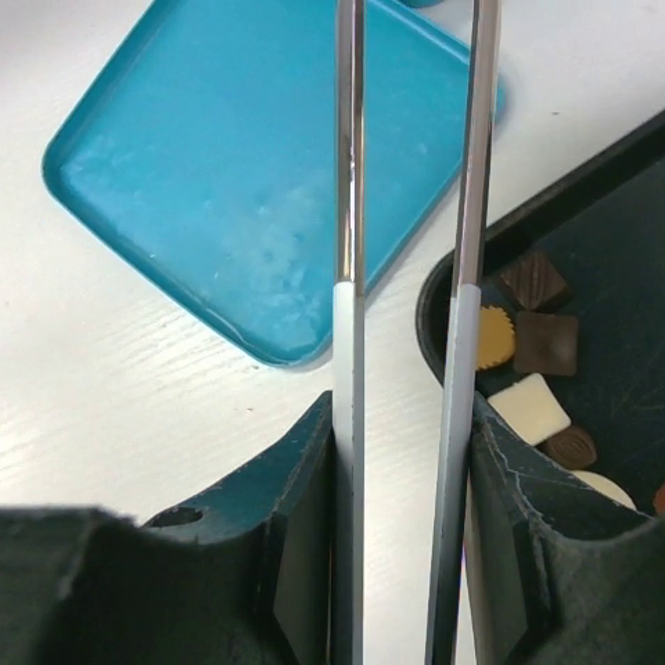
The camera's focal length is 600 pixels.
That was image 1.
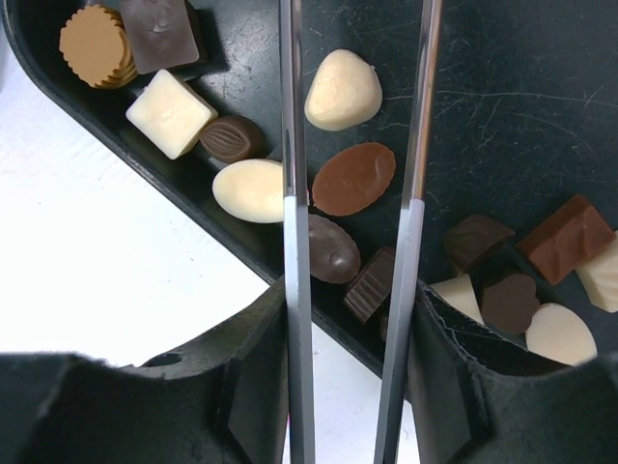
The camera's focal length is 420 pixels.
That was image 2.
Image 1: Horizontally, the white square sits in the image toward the right.
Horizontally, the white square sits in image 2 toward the left.
